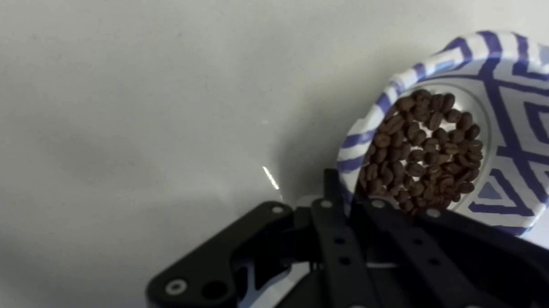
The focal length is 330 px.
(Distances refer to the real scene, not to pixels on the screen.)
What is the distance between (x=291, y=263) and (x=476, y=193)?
13.8 centimetres

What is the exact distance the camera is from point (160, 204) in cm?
15.4

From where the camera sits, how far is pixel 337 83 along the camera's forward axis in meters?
0.155

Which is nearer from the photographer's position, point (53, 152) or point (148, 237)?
point (53, 152)

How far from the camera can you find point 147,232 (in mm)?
158

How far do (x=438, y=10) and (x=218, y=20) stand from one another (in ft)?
0.336

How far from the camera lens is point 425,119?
6.78 inches

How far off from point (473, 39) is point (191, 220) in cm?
14.4

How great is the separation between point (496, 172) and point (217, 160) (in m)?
0.160

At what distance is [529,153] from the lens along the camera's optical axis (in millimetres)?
177

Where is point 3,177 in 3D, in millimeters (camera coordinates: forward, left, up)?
(130, 106, -9)

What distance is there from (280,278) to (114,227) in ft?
0.270

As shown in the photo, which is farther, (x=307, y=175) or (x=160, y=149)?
(x=307, y=175)

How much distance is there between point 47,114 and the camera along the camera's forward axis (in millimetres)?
125

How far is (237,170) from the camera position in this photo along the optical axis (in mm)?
158

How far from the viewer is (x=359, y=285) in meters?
0.077

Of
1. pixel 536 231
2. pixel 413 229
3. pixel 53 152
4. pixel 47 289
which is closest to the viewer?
pixel 413 229

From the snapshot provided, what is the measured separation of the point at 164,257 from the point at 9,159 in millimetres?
78

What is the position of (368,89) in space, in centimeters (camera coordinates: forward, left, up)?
(16.1, -4.6, 3.1)

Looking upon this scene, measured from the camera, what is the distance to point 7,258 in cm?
14.3

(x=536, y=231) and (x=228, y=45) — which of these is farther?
(x=536, y=231)

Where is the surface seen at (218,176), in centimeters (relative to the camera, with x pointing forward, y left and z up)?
(15.7, 2.6, -1.1)

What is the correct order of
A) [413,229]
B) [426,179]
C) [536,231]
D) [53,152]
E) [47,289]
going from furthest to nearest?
[536,231] > [426,179] > [47,289] > [53,152] > [413,229]
